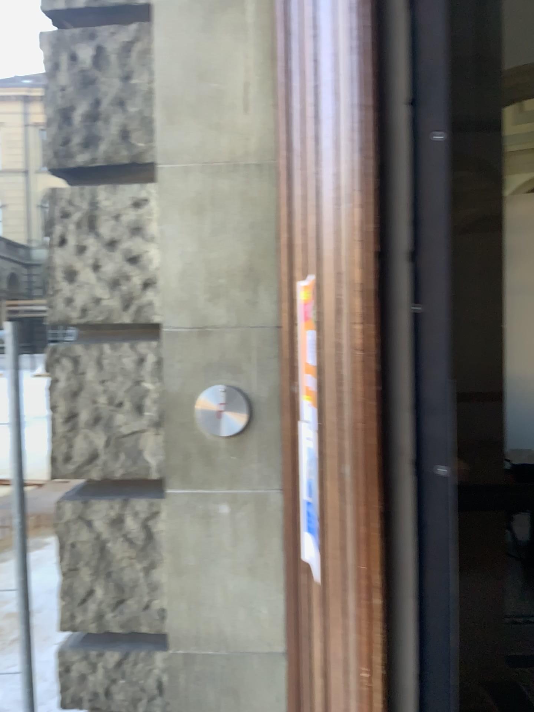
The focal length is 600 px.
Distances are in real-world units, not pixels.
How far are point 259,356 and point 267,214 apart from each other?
17.3 inches

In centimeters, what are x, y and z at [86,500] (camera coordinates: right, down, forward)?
(-59, 50, 195)

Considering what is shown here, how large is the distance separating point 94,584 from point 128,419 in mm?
554

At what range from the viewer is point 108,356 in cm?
194

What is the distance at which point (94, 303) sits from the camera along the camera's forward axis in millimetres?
1949

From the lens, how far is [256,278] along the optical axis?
184cm

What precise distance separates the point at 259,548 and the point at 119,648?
0.60 meters

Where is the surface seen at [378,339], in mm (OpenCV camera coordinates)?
(97, -8, 515)

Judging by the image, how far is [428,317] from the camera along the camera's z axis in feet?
1.70

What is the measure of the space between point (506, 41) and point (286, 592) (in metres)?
2.32

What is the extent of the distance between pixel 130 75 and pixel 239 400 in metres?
1.10

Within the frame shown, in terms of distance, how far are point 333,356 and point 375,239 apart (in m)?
0.20

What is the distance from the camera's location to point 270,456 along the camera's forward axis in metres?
1.84

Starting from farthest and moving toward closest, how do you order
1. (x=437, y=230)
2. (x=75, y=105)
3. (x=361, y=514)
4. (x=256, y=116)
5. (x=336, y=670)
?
(x=75, y=105) → (x=256, y=116) → (x=336, y=670) → (x=361, y=514) → (x=437, y=230)

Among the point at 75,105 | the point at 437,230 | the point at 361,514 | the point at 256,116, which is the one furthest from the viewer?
the point at 75,105

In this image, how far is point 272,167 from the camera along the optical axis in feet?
5.65

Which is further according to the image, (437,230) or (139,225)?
(139,225)

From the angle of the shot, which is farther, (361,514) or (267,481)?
(267,481)

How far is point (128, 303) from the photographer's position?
1.93 meters

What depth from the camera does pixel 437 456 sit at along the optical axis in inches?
20.7

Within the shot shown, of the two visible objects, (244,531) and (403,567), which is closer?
(403,567)

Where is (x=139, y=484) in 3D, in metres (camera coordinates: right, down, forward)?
(-0.41, 0.44, 1.94)

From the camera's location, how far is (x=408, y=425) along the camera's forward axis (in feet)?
1.70
